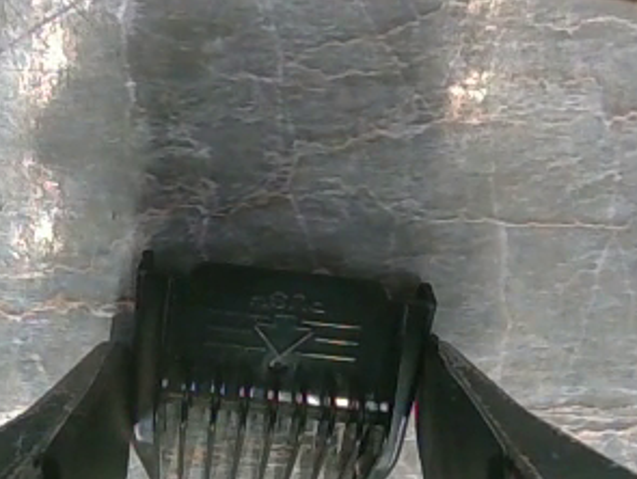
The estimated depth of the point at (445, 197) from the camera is 14.2 cm.
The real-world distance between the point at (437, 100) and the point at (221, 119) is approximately 3.5 cm.
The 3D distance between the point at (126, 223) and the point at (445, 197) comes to 5.4 cm.
